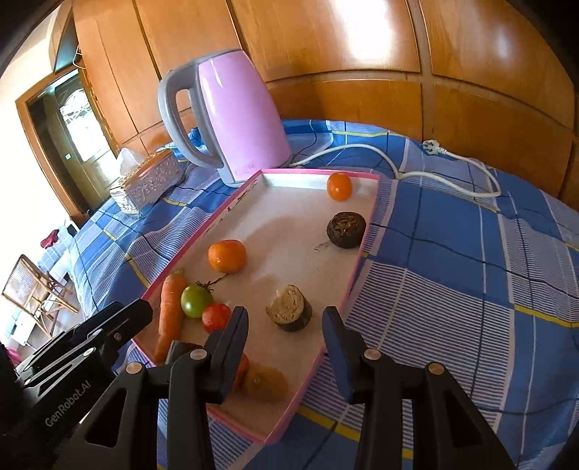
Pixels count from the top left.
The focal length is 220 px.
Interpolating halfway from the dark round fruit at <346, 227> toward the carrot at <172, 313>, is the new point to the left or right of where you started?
Left.
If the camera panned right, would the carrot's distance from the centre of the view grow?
Yes.
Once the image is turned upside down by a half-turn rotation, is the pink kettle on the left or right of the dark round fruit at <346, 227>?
Right.
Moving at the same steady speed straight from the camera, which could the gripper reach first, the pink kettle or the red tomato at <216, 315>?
The red tomato.
